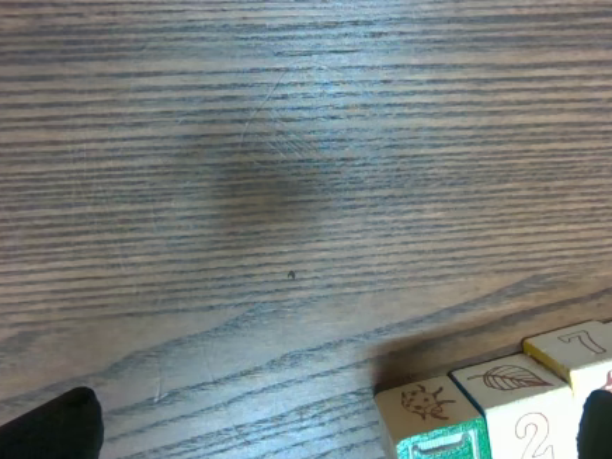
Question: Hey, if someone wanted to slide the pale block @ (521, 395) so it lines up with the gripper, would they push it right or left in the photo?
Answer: left

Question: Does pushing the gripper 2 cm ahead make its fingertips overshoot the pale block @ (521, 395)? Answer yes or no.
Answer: no

